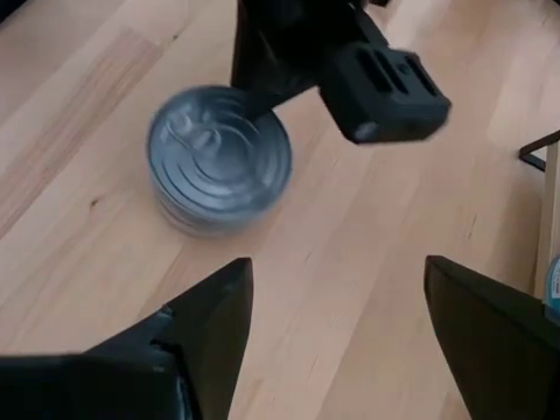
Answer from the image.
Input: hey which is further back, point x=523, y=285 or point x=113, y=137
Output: Probably point x=523, y=285.
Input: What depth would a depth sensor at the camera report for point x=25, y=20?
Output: Roughly 280 mm from the viewpoint.
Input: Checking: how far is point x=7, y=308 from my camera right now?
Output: Roughly 235 mm from the viewpoint.
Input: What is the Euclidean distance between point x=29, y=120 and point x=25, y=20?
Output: My estimate is 79 mm.
